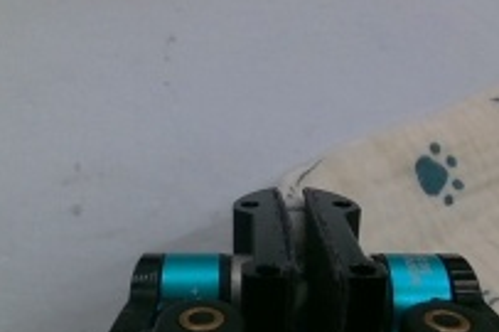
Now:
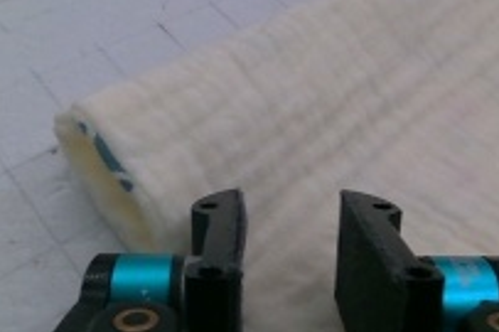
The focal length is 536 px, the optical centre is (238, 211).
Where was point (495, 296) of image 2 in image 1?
on the gripper
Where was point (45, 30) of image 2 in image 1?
out of view
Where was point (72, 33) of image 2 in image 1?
out of view
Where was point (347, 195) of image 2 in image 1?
on the gripper
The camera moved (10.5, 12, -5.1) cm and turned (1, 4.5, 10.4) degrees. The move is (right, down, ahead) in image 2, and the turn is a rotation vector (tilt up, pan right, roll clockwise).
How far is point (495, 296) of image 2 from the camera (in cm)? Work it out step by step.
Same point in image 1: it moves with the camera, so can't triangulate
Estimated depth ≈ 7.7 cm
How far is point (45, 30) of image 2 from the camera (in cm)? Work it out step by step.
Same point in image 1: out of view, so can't triangulate
Estimated depth ≈ 15.2 cm
